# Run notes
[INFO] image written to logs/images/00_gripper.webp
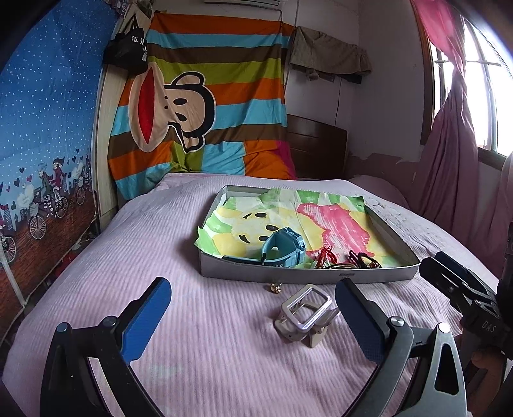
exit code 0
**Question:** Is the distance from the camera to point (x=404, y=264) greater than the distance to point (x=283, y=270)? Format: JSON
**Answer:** {"value": true}

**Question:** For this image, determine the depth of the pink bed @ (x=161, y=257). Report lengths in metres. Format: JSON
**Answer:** {"value_m": 0.205}

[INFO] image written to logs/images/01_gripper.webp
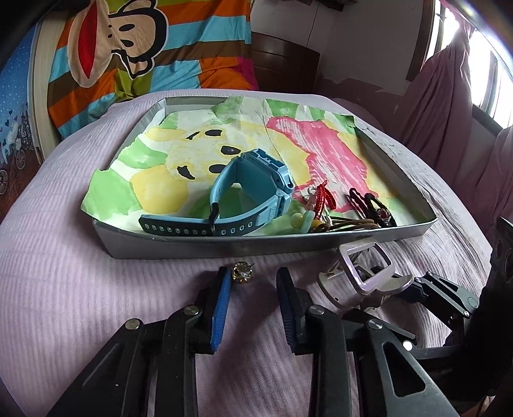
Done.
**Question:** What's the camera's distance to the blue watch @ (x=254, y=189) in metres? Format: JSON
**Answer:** {"value_m": 0.148}

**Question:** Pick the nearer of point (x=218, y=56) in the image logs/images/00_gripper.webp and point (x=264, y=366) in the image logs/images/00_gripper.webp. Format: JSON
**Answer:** {"value": "point (x=264, y=366) in the image logs/images/00_gripper.webp"}

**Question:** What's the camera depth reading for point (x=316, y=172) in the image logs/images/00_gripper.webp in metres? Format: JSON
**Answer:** {"value_m": 1.652}

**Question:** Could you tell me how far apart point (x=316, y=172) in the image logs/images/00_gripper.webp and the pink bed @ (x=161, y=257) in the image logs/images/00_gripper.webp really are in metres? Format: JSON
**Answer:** {"value_m": 1.664}

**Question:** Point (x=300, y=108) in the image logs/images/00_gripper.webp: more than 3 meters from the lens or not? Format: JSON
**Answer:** {"value": false}

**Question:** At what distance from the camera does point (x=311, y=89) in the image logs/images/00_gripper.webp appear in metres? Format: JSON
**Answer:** {"value_m": 1.409}

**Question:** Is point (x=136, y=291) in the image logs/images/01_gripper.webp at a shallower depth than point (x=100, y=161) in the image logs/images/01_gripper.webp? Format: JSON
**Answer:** {"value": true}

